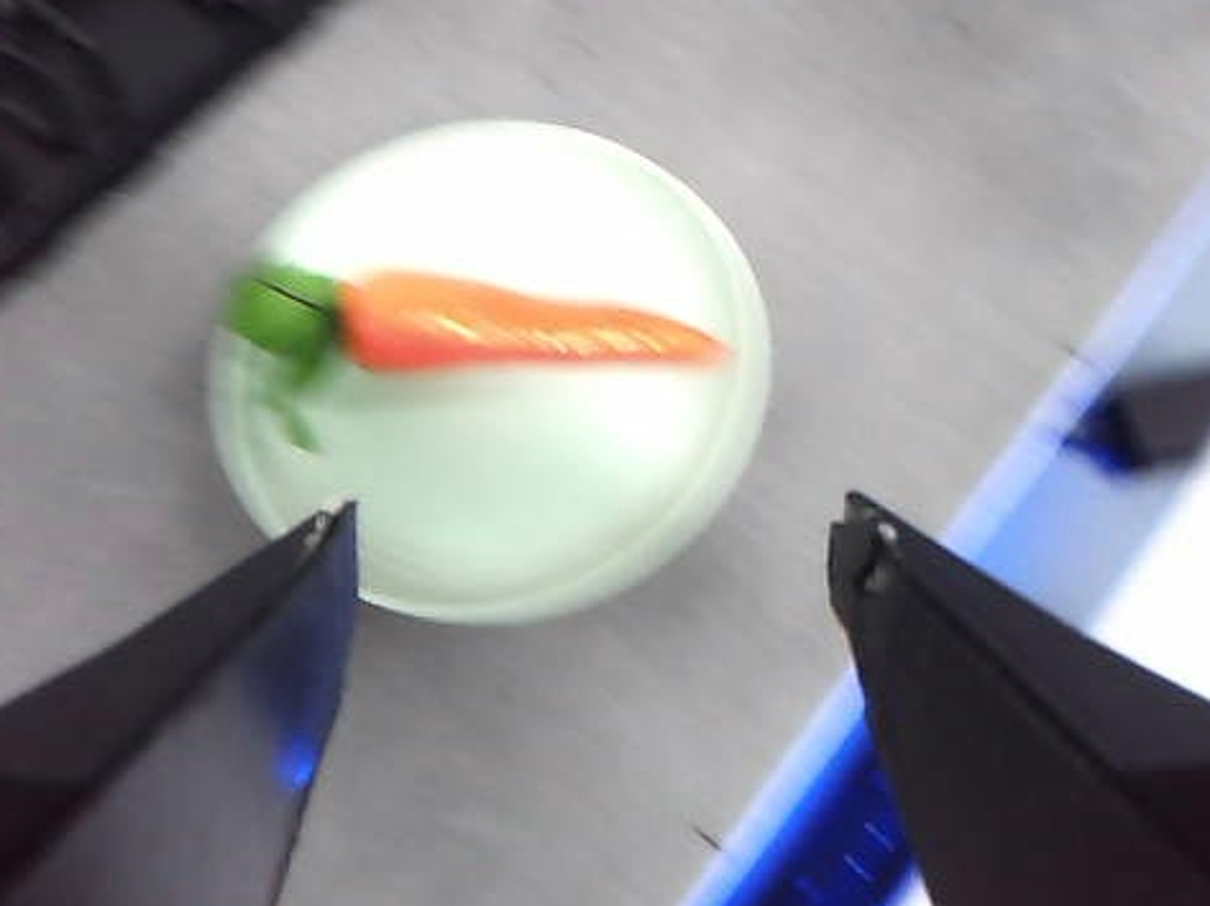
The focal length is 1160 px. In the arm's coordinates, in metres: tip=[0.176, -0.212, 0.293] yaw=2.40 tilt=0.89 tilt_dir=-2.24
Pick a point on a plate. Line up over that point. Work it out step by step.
Plate: pixel (505, 508)
Spot straight below the gripper: (680, 827)
Gap right in the image ≈ -0.059 m
Gap up in the image ≈ 0.105 m
Image right, in the arm's axes = (cos(yaw), sin(yaw)) = (cos(2.40), sin(2.40)) = (-0.737, 0.675)
Image up, in the arm's axes = (-sin(yaw), cos(yaw)) = (-0.675, -0.737)
Move = gap right × image right + gap up × image up = -0.059 × (-0.737, 0.675) + 0.105 × (-0.675, -0.737) = (-0.027, -0.117) m
New position = tip + move = (0.176, -0.212) + (-0.027, -0.117) = (0.149, -0.329) m
Length of the move = √((-0.027)² + (-0.117)²) = 0.120 m
Already lined up (within 0.02 m)? 0.120 ≥ 0.02, so no
